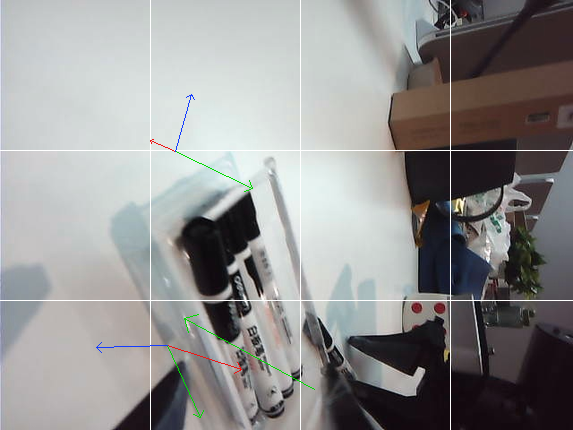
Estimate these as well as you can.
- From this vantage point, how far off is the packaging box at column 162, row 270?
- 201 millimetres
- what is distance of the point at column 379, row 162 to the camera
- 555 millimetres
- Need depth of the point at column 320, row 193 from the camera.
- 374 millimetres
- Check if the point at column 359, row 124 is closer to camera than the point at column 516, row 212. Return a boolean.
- true
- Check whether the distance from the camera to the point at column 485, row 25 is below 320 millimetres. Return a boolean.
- false
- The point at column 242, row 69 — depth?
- 272 millimetres
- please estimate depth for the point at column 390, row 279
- 579 millimetres
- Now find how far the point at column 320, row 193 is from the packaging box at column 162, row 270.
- 200 millimetres
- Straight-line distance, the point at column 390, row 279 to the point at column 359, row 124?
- 230 millimetres
